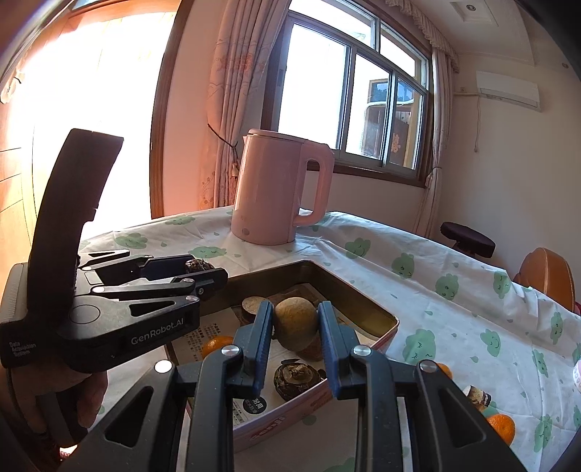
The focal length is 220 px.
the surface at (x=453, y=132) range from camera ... 1.713 m
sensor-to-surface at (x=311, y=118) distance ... 1.224 m
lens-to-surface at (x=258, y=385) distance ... 0.067 m
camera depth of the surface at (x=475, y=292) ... 0.286 m
